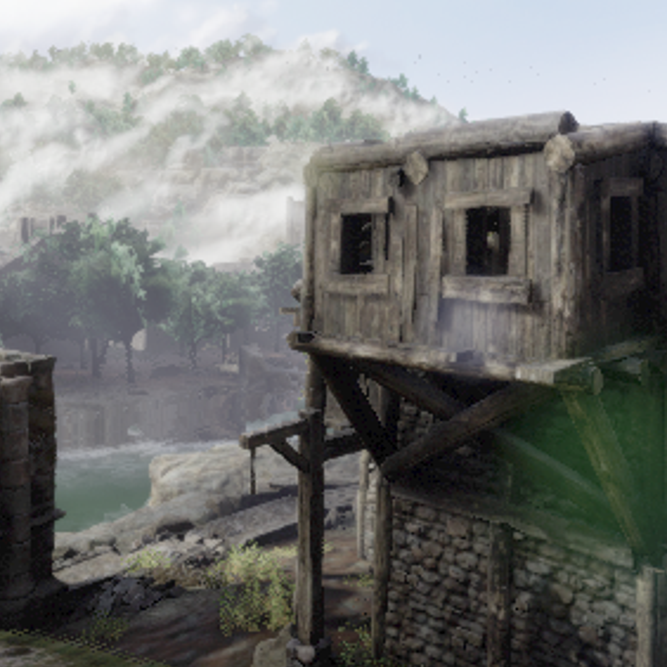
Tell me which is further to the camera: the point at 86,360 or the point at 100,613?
the point at 86,360

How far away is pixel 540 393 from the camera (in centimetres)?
951

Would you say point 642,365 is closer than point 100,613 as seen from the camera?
Yes

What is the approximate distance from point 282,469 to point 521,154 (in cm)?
2444

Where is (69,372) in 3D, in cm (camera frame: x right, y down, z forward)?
(-2161, 279, 6490)

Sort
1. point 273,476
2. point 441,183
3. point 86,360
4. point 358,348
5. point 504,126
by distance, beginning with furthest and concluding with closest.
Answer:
point 86,360 > point 273,476 > point 358,348 > point 441,183 > point 504,126

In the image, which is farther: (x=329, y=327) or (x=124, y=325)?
(x=124, y=325)

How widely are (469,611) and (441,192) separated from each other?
7055mm

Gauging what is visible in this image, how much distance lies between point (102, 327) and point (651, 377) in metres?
53.2

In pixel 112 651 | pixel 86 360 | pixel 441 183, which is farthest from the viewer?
pixel 86 360

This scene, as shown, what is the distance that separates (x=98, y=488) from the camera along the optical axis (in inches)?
1623

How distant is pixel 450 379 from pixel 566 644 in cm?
427

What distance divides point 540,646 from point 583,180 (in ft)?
23.9

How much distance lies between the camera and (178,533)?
87.7 ft

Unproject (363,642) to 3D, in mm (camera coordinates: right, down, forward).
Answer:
(623, 5783, 15372)

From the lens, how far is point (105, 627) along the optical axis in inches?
697

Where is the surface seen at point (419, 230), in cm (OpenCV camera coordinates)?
(124, -149, 1052)

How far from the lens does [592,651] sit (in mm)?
11408

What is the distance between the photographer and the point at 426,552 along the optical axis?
13570 millimetres

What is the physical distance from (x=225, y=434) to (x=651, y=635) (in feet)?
147

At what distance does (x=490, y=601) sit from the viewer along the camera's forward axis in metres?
12.5

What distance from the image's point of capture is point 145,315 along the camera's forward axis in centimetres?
6050

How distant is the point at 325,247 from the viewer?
11.9 metres
